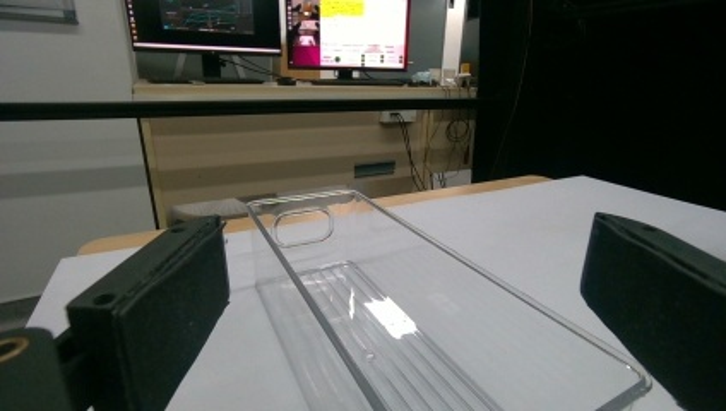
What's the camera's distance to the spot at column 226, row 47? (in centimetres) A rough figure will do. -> 163 centimetres
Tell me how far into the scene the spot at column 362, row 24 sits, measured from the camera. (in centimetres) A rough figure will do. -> 179 centimetres
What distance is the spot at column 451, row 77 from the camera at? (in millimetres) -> 1945 millimetres
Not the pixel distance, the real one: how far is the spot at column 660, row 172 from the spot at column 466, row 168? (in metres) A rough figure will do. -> 0.87 metres
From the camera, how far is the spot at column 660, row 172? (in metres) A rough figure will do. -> 1.24 metres
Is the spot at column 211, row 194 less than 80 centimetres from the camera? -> no
